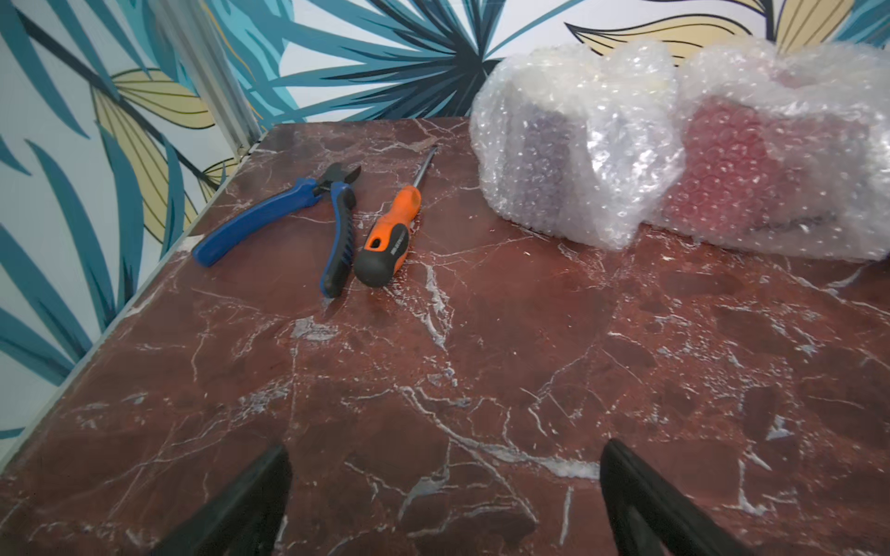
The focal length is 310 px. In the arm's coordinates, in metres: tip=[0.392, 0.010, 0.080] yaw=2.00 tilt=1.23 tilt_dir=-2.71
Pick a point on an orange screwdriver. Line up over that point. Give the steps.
Orange screwdriver: pixel (387, 236)
Going straight down, the gripper lands at: (446, 500)
Error right in the image ≈ -0.038 m
Error up in the image ≈ 0.137 m
Image right, in the arm's axes = (cos(yaw), sin(yaw)) = (cos(2.00), sin(2.00)) = (-0.416, 0.909)
Image up, in the arm's axes = (-sin(yaw), cos(yaw)) = (-0.909, -0.416)
Move = error right * image right + error up * image up = -0.038 * (-0.416, 0.909) + 0.137 * (-0.909, -0.416) = (-0.109, -0.092) m
Goal = tip + move = (0.392, 0.010) + (-0.109, -0.092) = (0.283, -0.082) m
Length of the move = sqrt((-0.109)^2 + (-0.092)^2) = 0.143 m
Lined up before moving (within 0.02 m)? 0.143 >= 0.02, so no
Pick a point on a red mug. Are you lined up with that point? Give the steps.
Red mug: pixel (736, 182)
Going straight down, the gripper lands at: (446, 500)
Error right in the image ≈ 0.184 m
Error up in the image ≈ 0.142 m
Image right, in the arm's axes = (cos(yaw), sin(yaw)) = (cos(2.00), sin(2.00)) = (-0.416, 0.909)
Image up, in the arm's axes = (-sin(yaw), cos(yaw)) = (-0.909, -0.416)
Move = error right * image right + error up * image up = 0.184 * (-0.416, 0.909) + 0.142 * (-0.909, -0.416) = (-0.206, 0.108) m
Goal = tip + move = (0.392, 0.010) + (-0.206, 0.108) = (0.186, 0.118) m
Length of the move = sqrt((-0.206)^2 + 0.108^2) = 0.233 m
Lined up (within 0.02 m)? 0.233 >= 0.02, so no
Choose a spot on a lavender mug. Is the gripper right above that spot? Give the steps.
Lavender mug: pixel (539, 159)
Going straight down, the gripper lands at: (446, 500)
Error right in the image ≈ 0.060 m
Error up in the image ≈ 0.148 m
Image right, in the arm's axes = (cos(yaw), sin(yaw)) = (cos(2.00), sin(2.00)) = (-0.416, 0.909)
Image up, in the arm's axes = (-sin(yaw), cos(yaw)) = (-0.909, -0.416)
Move = error right * image right + error up * image up = 0.060 * (-0.416, 0.909) + 0.148 * (-0.909, -0.416) = (-0.159, -0.007) m
Goal = tip + move = (0.392, 0.010) + (-0.159, -0.007) = (0.233, 0.003) m
Length of the move = sqrt((-0.159)^2 + (-0.007)^2) = 0.159 m
Lined up (within 0.02 m)? 0.159 >= 0.02, so no
